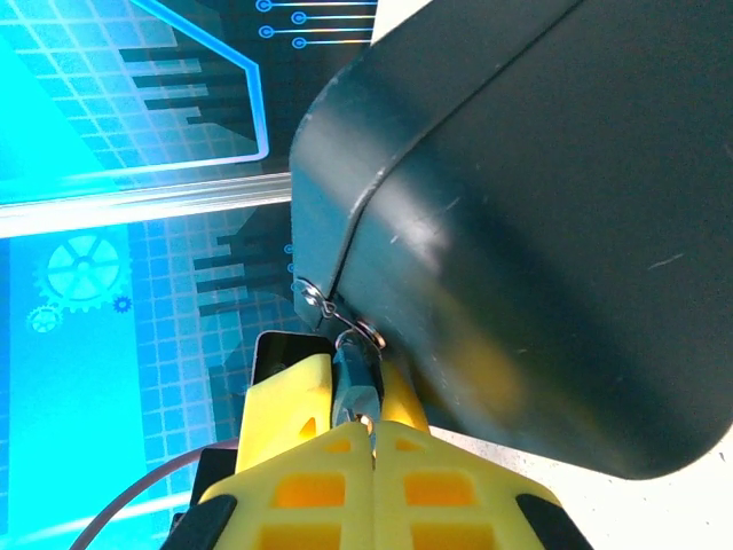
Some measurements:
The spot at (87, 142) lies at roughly 65.3 cm from the camera.
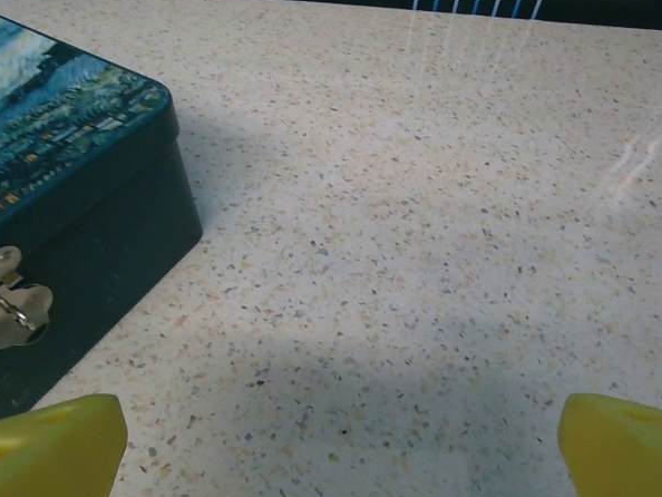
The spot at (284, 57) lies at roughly 32.3 cm from the camera.
